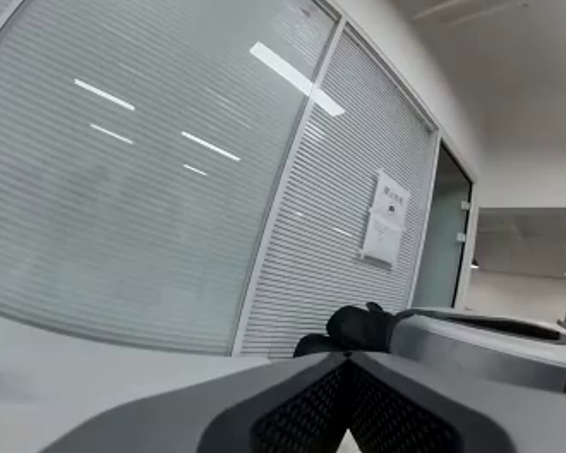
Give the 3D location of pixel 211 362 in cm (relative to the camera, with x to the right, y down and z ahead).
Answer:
(-24.8, 44.5, 81.9)

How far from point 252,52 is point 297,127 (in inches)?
14.18

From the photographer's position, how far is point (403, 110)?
1.484 metres

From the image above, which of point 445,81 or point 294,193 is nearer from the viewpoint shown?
point 294,193

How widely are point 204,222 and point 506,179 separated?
276.2cm

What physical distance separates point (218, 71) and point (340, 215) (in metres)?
0.803

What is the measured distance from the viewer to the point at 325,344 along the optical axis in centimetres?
88.7

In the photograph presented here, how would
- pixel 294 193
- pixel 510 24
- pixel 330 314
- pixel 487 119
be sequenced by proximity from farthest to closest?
1. pixel 487 119
2. pixel 510 24
3. pixel 330 314
4. pixel 294 193

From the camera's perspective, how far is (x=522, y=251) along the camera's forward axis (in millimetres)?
3592

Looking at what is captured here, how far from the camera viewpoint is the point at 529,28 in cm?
126.5

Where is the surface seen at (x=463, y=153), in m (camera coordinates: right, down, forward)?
(1.607, -0.676, 1.919)

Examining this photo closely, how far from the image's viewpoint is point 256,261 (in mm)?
972

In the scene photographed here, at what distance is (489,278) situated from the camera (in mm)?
4202

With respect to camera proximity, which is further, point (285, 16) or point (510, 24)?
point (510, 24)

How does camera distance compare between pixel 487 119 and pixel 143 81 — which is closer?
pixel 143 81

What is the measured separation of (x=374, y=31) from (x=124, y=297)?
1819mm

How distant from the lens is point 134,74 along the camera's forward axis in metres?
0.750

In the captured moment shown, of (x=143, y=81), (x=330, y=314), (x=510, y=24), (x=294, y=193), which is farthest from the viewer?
(x=510, y=24)

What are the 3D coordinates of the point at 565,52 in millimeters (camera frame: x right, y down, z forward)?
(2461, -1656, 1197)

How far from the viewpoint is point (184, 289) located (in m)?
0.871

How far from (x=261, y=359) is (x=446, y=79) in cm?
245.7

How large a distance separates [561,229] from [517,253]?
996 mm

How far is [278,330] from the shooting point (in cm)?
104.7
